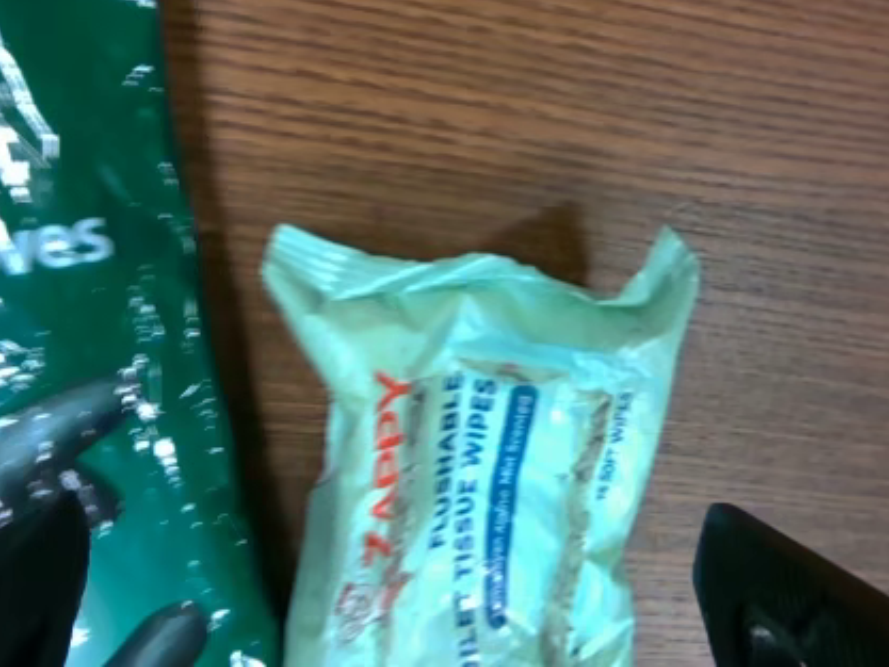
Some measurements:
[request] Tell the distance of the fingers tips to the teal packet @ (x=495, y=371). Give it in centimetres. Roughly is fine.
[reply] 3 centimetres
